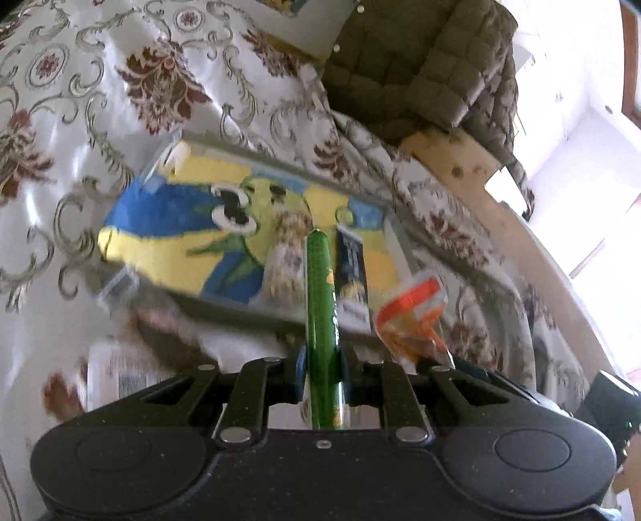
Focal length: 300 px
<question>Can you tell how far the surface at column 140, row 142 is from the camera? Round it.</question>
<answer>0.30 m</answer>
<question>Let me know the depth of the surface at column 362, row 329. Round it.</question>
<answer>0.28 m</answer>
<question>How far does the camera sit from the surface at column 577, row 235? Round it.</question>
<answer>1.89 m</answer>
